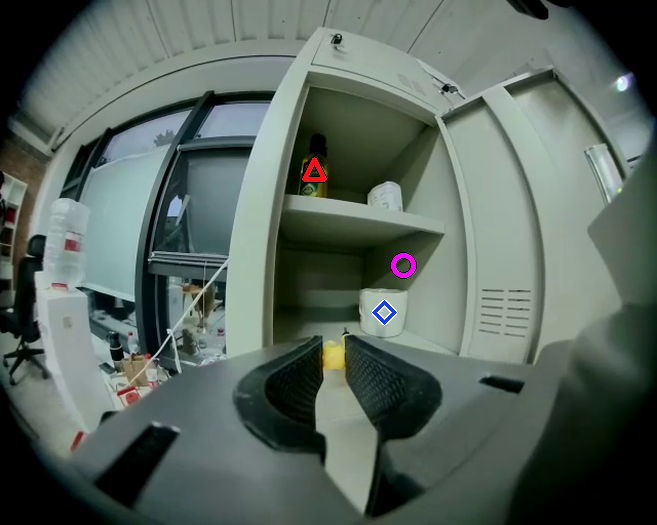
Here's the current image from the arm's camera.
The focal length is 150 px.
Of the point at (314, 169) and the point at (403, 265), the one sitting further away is the point at (403, 265).
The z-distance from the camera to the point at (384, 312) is 27.3 centimetres.
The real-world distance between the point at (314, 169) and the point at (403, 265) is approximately 28.2 centimetres.
